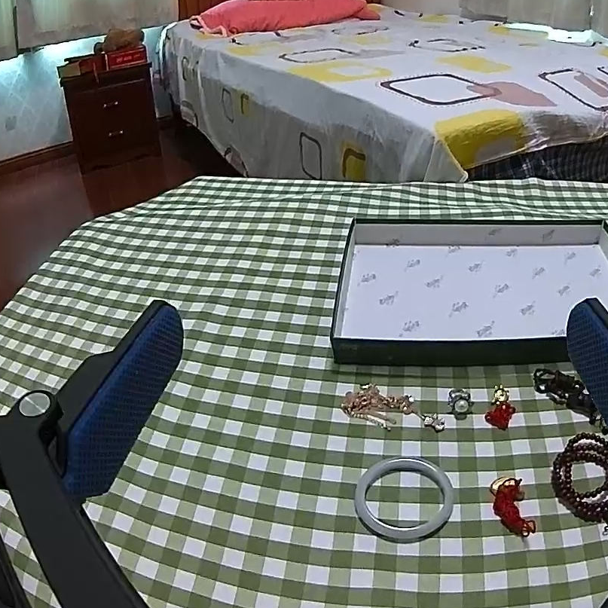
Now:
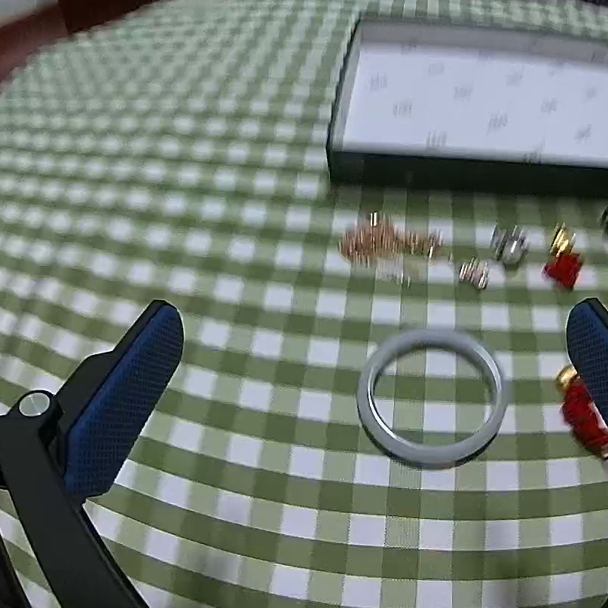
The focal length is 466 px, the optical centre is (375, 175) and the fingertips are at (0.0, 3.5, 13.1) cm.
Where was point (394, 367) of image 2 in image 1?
[379, 482]
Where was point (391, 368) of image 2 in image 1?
[377, 483]
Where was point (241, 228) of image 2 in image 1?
[272, 394]
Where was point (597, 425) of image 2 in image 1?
[517, 514]
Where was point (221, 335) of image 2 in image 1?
[262, 463]
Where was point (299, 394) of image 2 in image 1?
[316, 499]
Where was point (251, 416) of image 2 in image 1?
[285, 512]
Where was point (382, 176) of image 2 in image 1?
[370, 358]
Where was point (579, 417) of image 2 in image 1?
[504, 510]
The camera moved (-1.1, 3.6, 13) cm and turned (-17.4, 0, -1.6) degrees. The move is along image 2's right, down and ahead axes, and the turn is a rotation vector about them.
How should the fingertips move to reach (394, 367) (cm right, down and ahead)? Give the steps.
Match in image 1: (379, 482)
Lens distortion: too large to triangulate
Estimated depth ≈ 21.2 cm
Right of the camera ≈ 0.9 cm
Down from the camera ≈ 9.3 cm
Offset = (right, down, depth) - fingertips = (0.9, 9.3, 21.2) - (0.0, 3.5, 13.1) = (0.9, 5.8, 8.1) cm
Between the fingers? no
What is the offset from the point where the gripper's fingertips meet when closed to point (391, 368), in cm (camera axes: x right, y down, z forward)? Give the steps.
Match in image 1: (377, 483)
Lens distortion: too large to triangulate
Estimated depth ≈ 21.1 cm
Right of the camera ≈ 0.8 cm
Down from the camera ≈ 9.4 cm
Offset = (right, down, depth) - fingertips = (0.8, 9.4, 21.1) - (0.0, 3.5, 13.1) = (0.8, 5.9, 8.0) cm
Between the fingers? no
